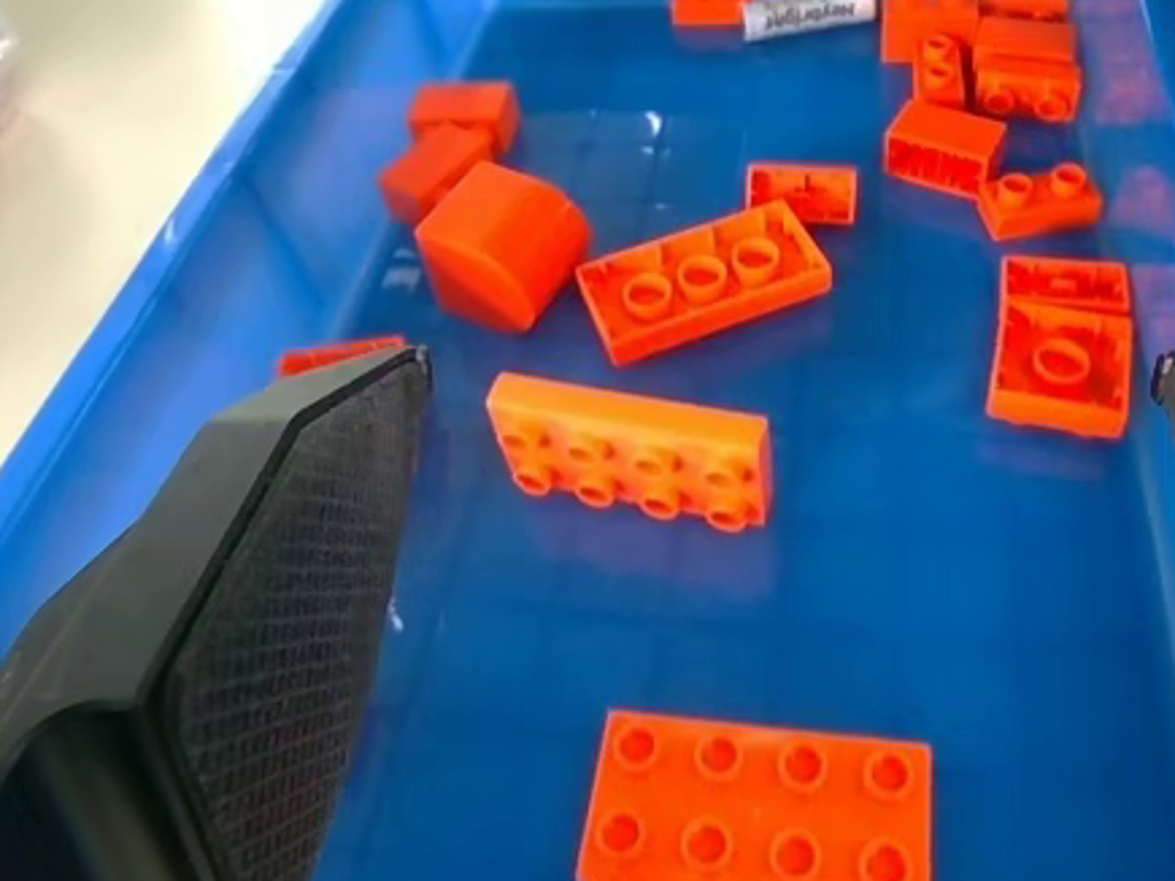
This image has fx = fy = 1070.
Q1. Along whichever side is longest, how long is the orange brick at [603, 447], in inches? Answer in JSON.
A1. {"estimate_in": 2.3}

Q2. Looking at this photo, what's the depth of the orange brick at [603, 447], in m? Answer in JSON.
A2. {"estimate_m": 0.225}

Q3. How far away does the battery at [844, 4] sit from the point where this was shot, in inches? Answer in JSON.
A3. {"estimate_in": 13.6}

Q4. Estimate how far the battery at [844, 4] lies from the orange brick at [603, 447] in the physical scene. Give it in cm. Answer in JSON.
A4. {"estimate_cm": 18.7}

